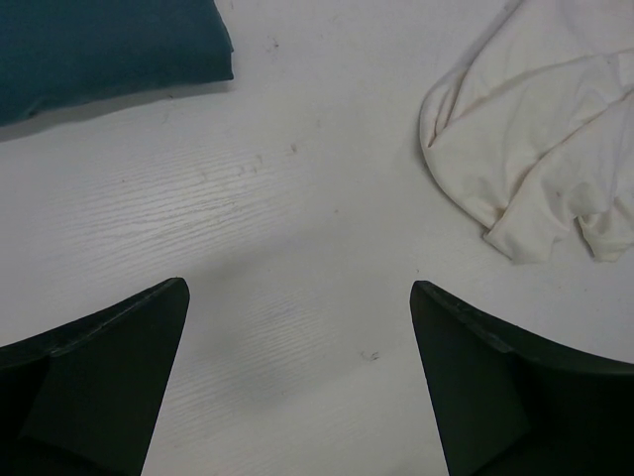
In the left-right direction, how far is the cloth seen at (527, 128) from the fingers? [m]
Right: 0.201 metres.

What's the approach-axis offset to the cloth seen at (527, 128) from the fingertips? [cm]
22.5 centimetres.

